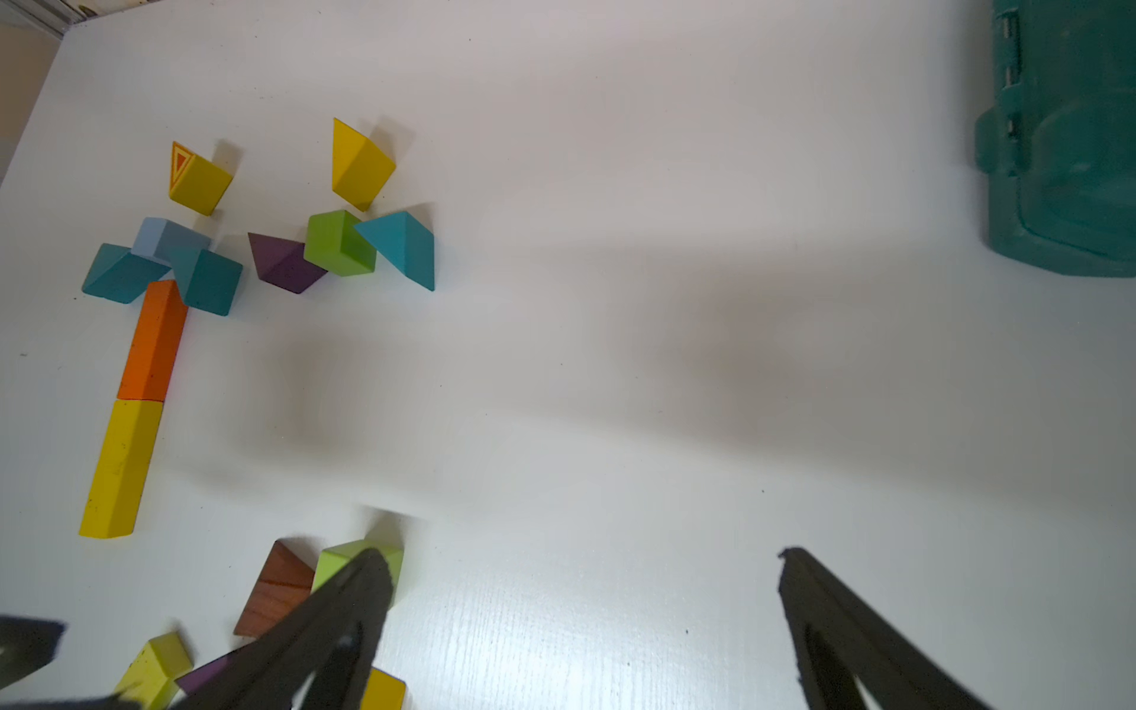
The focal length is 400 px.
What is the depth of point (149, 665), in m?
0.244
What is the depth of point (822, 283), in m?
0.205
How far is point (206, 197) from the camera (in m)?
0.332
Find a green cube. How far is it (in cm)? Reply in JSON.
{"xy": [337, 249], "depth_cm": 25.5}
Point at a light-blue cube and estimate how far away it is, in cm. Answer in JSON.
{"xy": [163, 235], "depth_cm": 30.7}
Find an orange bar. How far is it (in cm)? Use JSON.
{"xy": [151, 356], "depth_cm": 30.1}
